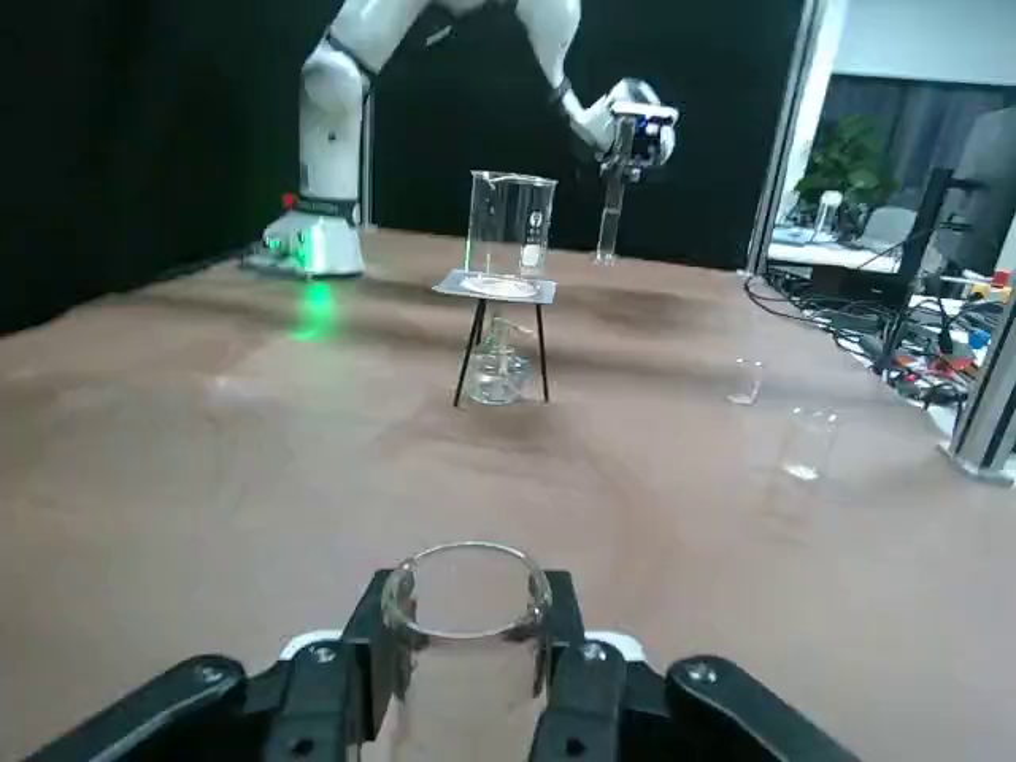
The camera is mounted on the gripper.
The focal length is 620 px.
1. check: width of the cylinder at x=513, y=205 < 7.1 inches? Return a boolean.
true
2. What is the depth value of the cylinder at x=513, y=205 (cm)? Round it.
Its depth is about 62 centimetres.
